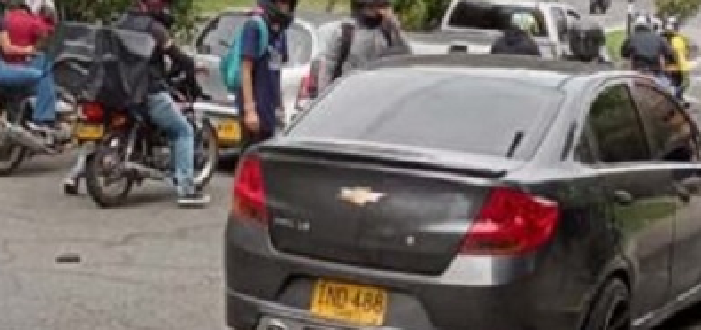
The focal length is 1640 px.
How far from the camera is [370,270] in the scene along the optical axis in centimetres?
683

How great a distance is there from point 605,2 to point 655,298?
43225mm

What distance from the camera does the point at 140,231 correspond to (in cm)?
1126

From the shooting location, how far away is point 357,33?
1196cm

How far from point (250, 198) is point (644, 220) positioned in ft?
6.13

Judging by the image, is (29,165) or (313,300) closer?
(313,300)

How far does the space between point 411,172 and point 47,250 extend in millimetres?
4153

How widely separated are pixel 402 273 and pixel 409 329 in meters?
0.23

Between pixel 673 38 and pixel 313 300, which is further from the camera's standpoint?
pixel 673 38

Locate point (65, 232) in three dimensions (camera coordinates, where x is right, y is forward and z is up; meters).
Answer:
(-1.92, 10.99, -0.46)

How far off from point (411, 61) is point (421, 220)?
5.00ft

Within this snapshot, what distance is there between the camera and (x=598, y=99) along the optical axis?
762 centimetres

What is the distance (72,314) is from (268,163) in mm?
1886

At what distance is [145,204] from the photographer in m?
12.4

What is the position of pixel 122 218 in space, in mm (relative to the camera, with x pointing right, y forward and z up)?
(-1637, 11724, -384)

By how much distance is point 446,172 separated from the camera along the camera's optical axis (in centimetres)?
677

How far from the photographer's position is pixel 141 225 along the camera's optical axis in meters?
11.5

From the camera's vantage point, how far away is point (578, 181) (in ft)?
23.1

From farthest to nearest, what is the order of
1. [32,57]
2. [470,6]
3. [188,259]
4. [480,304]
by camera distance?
[470,6]
[32,57]
[188,259]
[480,304]

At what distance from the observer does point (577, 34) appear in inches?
693

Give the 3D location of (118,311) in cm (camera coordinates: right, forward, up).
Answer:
(-124, 870, -78)

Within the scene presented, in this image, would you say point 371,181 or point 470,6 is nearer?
point 371,181

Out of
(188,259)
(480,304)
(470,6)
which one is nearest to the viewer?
(480,304)
